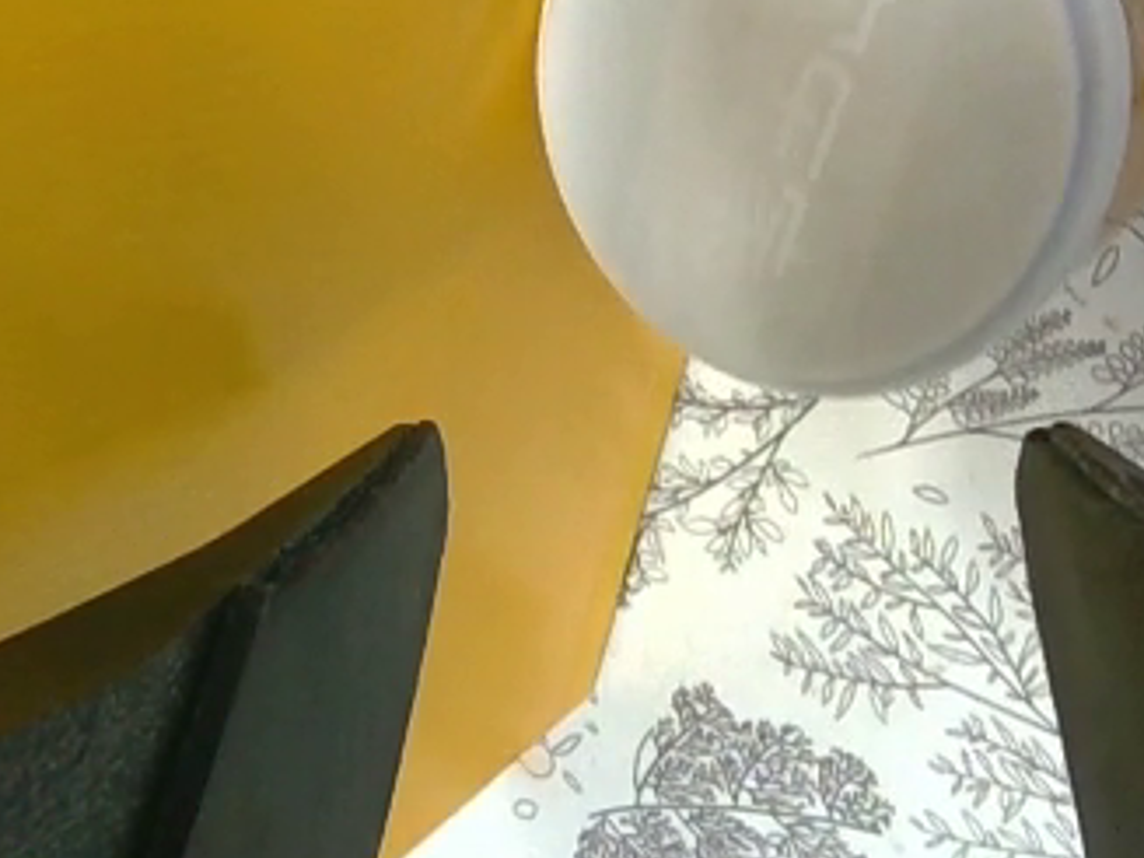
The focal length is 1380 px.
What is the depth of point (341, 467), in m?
0.12
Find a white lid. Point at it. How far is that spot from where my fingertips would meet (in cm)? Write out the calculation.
Where the fingertips would meet: at (733, 446), depth ≈ 14.9 cm
White lid: at (841, 64), depth ≈ 13.9 cm
Ahead = object depth - fingertip depth = 13.9 - 14.9 = -1.0 cm
Right of the fingertips ≈ 1.1 cm
Down from the fingertips ≈ -4.0 cm
Total distance = √(ahead² + right² + down²) = √((-1.0)² + 1.1² + (-4.0)²) = 4.3 cm
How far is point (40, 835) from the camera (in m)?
0.06
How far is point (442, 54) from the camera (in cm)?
14.7
